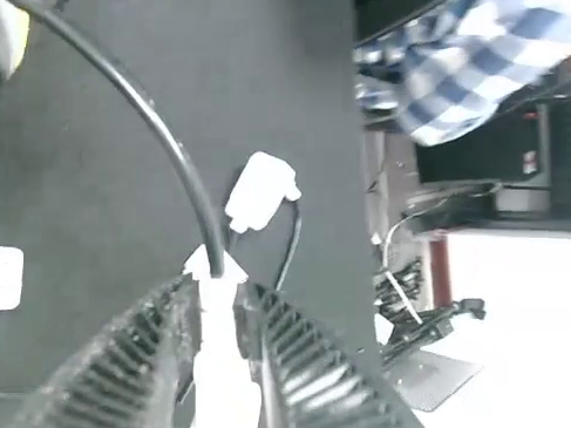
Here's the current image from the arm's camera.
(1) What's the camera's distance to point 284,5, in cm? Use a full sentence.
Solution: In camera coordinates, point 284,5 has a depth of 42.6 cm.
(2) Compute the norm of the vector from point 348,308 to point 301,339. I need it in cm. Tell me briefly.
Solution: Straight-line distance, point 348,308 to point 301,339: 37.8 cm.
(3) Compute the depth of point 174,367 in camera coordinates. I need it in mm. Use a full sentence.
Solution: Point 174,367 appears at a camera distance of 105 mm.
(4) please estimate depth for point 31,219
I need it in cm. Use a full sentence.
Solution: The z-distance from the camera to point 31,219 is 29.3 cm.
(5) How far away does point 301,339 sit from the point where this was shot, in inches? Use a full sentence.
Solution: The distance from the camera to point 301,339 is 4.2 in.
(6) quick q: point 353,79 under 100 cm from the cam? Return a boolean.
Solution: true
